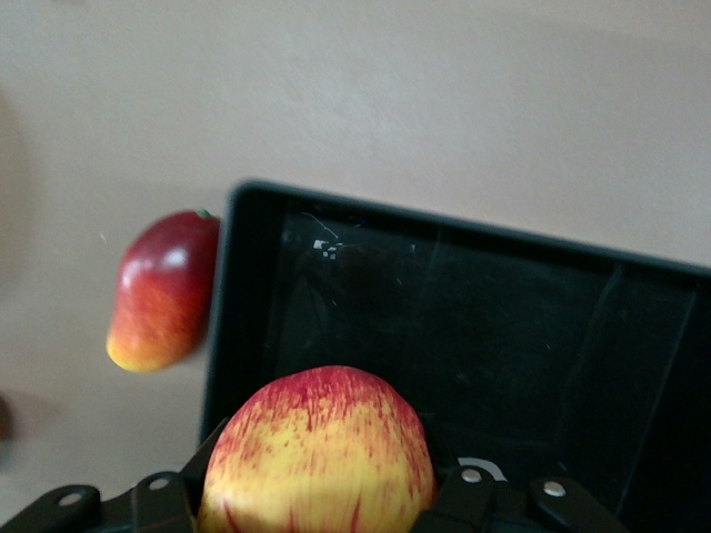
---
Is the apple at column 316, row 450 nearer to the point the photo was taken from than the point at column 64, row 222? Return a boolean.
true
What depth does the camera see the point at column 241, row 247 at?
230 mm
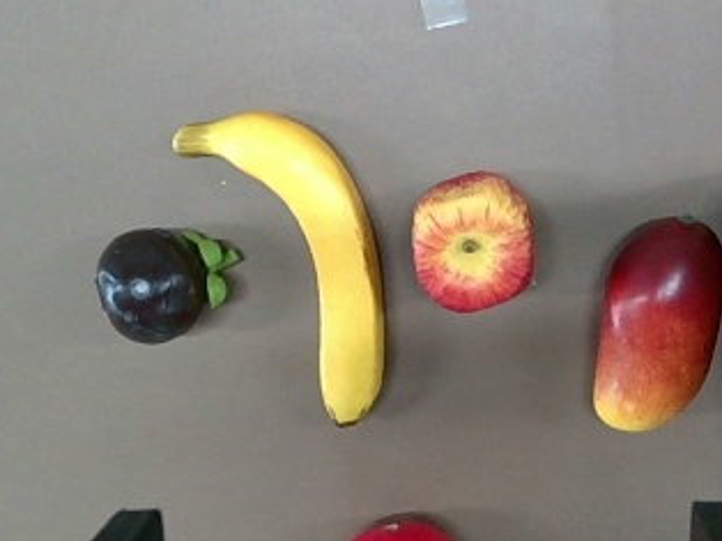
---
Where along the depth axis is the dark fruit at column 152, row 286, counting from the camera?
488 mm
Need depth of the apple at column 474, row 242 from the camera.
448 mm
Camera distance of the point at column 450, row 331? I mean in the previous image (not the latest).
318 mm
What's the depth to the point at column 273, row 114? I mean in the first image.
293 mm
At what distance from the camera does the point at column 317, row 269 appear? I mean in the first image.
311 mm
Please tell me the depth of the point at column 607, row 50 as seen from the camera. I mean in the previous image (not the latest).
280 mm
